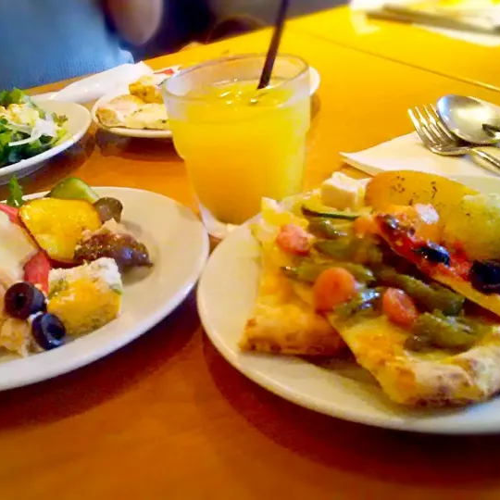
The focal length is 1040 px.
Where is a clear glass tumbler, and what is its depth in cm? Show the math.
Pixel: (240, 134)
Edge pixels: (223, 236), (247, 55)
Size in the image = √((247 - 223)² + (236 - 55)²) = 183 px
True size ≈ 10.4 cm
Distance = focal length · true size / size in the image = 1040 · 10.4 / 183 = 59.1 cm
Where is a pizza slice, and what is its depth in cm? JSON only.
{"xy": [372, 306], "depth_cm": 43.5}
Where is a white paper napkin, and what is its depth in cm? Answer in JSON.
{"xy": [466, 165], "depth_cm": 62.5}
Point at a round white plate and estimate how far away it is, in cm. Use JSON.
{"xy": [14, 371], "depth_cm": 46.1}
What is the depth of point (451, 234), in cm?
46.1
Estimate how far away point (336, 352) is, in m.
0.442
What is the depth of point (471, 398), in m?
0.393
